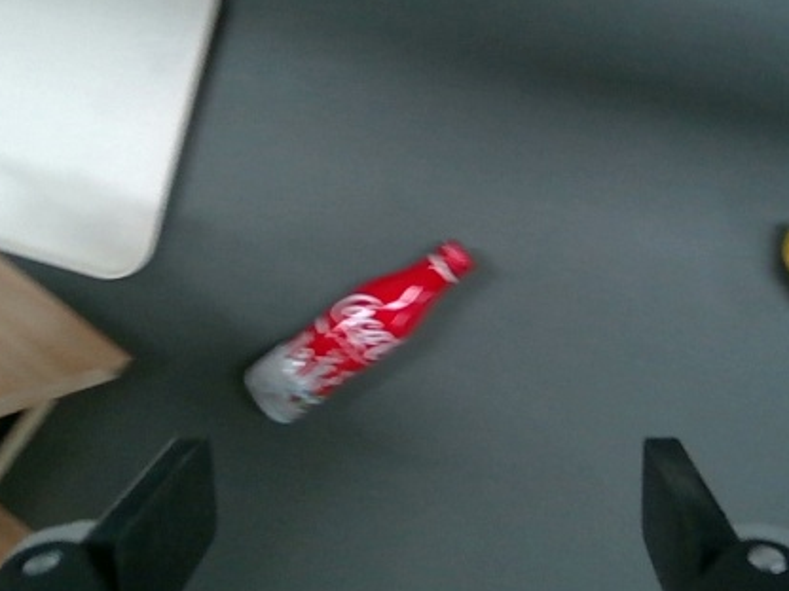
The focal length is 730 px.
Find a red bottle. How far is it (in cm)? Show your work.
Location: (378, 315)
Edge pixels: (258, 402), (468, 252)
Apparent size = sqrt((468 - 258)**2 + (402 - 252)**2) = 258 px
Actual size ~ 19.4 cm
Depth = focal length * actual size / apparent size = 730 * 19.4 / 258 = 54.9 cm
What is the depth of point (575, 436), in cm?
57.6
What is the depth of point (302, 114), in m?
0.59
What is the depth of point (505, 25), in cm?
58.1
